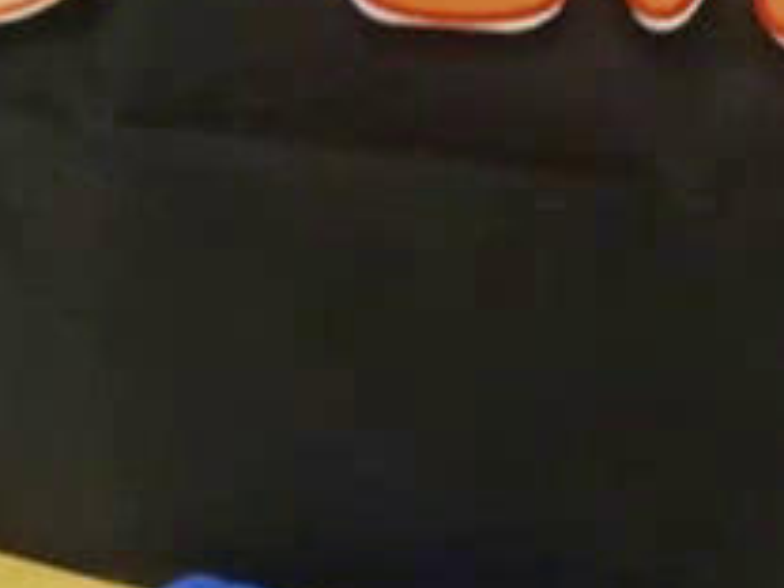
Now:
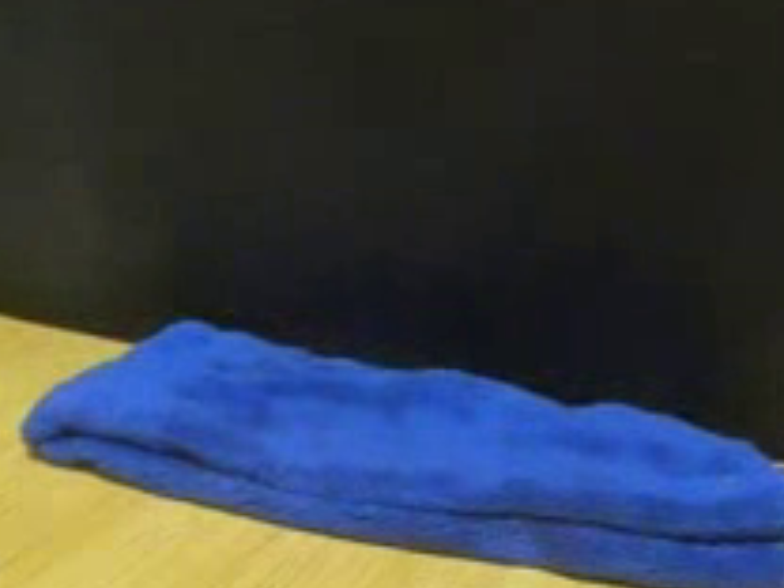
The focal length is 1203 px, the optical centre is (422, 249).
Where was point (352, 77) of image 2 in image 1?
[359, 355]
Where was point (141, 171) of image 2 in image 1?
[155, 429]
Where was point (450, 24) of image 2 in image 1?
[451, 311]
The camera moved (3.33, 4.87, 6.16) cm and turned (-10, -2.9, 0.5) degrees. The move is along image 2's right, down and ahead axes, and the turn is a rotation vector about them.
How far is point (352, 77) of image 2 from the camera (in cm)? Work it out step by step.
Match in image 1: (359, 355)
Lens distortion: too large to triangulate
Depth ≈ 59.4 cm
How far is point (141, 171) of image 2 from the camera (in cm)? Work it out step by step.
Match in image 1: (155, 429)
Lens distortion: too large to triangulate
Depth ≈ 65.6 cm
